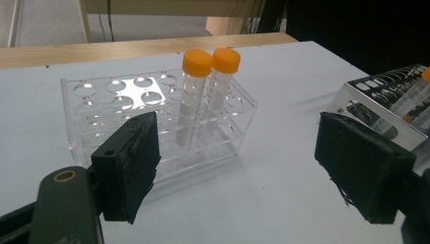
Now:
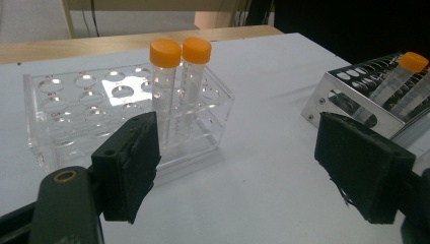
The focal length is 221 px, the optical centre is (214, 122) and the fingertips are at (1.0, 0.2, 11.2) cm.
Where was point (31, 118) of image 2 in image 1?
[70, 121]
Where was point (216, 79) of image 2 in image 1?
[239, 87]
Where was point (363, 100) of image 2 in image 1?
[382, 111]
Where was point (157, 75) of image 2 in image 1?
[185, 83]
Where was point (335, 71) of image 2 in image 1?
[354, 82]
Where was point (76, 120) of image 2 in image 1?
[109, 124]
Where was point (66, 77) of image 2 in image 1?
[98, 82]
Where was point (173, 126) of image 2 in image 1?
[197, 132]
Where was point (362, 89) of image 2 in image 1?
[381, 100]
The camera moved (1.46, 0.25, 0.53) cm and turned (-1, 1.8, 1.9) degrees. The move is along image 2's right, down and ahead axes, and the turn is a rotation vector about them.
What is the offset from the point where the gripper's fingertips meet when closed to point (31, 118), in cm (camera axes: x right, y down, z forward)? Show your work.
In image 1: (70, 121)
Lens distortion: small
Without the rotation = (70, 121) rotated by (1, -1.8, -1.9) degrees = (60, 122)
Shift in x = 60 - 31 = 29 px
Pixels from centre = 60 - 214 = -154 px
Depth = (focal length · move right - pixels from centre · move ahead) / shift = (221 · 1.46 - (-154) · 0.53) / 29 = (322.66 - (-81.62)) / 29 = 404.28 / 29 = 13.9 cm
Right of the camera = (x - centre x) · depth / focal length = (31 - 214) · 13.9 / 221 = -11.5 cm
Down from the camera = (y - centre y) · depth / focal length = (118 - 122) · 13.9 / 221 = -0.3 cm
From the fingertips = (right, down, depth) - fingertips = (-11.5, -0.3, 13.9) - (1.0, 0.2, 11.2) = (-12.5, -0.5, 2.7) cm
If I closed now, would that point be between the fingertips? no
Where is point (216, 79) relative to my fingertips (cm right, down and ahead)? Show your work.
In image 1: (239, 87)
Lens distortion: small
Without the rotation = (239, 87) rotated by (1, -1.8, -1.9) degrees = (231, 82)
Shift in x = 231 - 216 = 15 px
Pixels from centre = 231 - 214 = 17 px
Depth = (focal length · move right - pixels from centre · move ahead) / shift = (221 · 1.46 - 17 · 0.53) / 15 = (322.66 - 9.01) / 15 = 313.65 / 15 = 20.9 cm
Right of the camera = (x - centre x) · depth / focal length = (216 - 214) · 20.9 / 221 = 0.2 cm
Down from the camera = (y - centre y) · depth / focal length = (79 - 122) · 20.9 / 221 = -4.1 cm
From the fingertips = (right, down, depth) - fingertips = (0.2, -4.1, 20.9) - (1.0, 0.2, 11.2) = (-0.8, -4.3, 9.7) cm
If I closed now, would that point be between the fingertips? no
